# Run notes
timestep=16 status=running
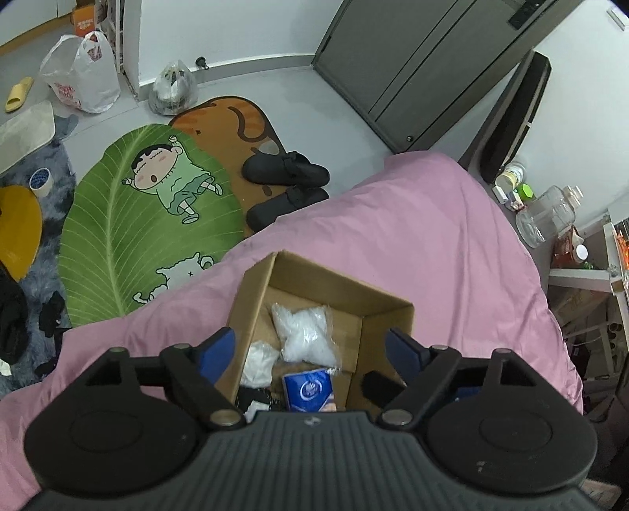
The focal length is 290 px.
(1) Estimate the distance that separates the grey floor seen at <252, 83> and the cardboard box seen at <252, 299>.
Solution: 1.216 m
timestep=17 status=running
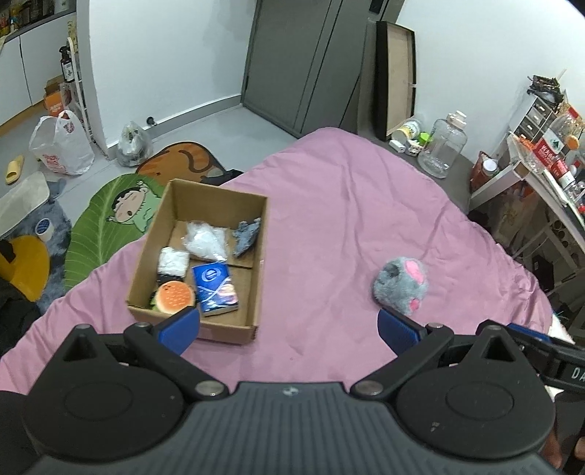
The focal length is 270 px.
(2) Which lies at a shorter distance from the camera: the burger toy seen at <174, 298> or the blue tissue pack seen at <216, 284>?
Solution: the burger toy
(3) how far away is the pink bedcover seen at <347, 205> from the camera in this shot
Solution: 0.545 m
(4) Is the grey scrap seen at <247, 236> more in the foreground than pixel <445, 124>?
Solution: yes
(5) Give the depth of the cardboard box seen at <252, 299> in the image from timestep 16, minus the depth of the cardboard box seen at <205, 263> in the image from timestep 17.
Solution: -0.166 m
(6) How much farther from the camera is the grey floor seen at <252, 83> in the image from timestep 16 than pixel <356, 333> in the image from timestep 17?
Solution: 0.711 m
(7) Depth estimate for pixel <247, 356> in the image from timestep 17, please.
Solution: 0.351 m
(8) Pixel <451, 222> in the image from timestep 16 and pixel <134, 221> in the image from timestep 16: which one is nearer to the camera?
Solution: pixel <451, 222> in the image from timestep 16
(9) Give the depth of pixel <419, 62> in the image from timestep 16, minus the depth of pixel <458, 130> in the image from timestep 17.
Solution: 0.276 m
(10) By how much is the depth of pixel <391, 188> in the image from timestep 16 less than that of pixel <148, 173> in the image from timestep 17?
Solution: 0.626 m
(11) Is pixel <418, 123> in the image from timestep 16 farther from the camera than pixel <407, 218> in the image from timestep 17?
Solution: yes
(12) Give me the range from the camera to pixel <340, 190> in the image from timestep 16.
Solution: 1.056 m
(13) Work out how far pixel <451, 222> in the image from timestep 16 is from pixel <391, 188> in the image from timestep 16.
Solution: 0.130 m
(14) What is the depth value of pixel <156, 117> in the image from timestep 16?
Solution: 0.867 m
